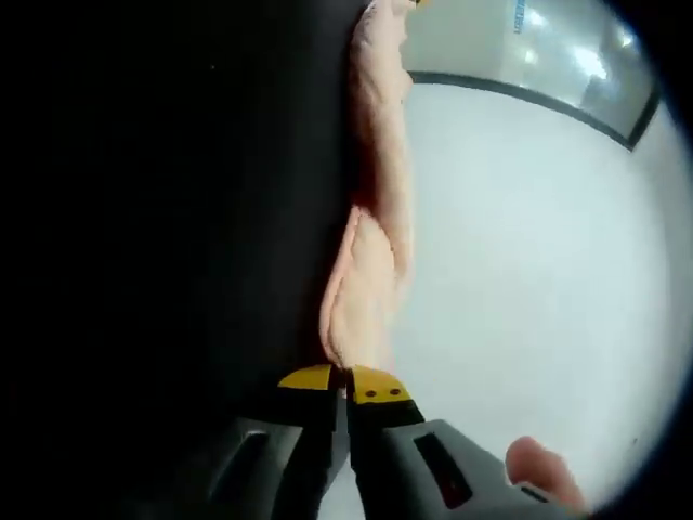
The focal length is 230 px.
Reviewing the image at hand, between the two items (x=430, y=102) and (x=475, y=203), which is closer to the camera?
(x=475, y=203)

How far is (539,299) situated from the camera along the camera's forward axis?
0.45 meters

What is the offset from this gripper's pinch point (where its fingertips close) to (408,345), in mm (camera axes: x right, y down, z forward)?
(147, 155, 398)

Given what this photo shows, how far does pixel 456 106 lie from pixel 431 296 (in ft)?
2.48

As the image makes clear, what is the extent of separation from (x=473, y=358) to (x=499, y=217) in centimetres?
39.9

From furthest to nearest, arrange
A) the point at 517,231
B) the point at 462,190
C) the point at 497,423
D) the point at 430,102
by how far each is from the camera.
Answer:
the point at 430,102
the point at 462,190
the point at 517,231
the point at 497,423

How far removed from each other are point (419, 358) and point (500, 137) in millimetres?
802

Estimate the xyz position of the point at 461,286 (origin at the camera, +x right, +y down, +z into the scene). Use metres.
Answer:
(0.299, 0.068, 0.531)

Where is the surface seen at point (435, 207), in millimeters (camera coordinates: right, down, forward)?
(261, -151, 612)

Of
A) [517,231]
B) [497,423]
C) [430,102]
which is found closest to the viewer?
[497,423]

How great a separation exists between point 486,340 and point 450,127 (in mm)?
715

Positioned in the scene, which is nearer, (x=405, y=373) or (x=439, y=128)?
(x=405, y=373)

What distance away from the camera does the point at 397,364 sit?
0.52m

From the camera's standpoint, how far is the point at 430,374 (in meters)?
0.48

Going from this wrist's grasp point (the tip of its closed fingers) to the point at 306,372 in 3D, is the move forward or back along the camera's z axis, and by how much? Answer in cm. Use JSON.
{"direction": "back", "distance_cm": 2.6}

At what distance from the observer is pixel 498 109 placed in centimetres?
63.6

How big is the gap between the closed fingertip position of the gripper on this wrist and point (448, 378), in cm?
47.8

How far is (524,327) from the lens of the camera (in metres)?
0.44

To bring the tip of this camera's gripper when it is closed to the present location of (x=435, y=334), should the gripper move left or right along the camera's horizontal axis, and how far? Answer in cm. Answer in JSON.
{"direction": "right", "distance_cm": 21.3}

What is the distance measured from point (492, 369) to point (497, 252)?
31.0cm

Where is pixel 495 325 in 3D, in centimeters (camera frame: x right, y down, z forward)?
(37.9, 16.5, 47.1)

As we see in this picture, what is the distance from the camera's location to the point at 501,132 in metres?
0.61

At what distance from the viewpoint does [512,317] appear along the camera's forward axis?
461mm

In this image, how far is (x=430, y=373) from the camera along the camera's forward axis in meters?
0.48

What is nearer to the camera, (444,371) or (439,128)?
(444,371)

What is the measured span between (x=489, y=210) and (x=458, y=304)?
295 mm

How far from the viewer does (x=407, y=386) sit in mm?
490
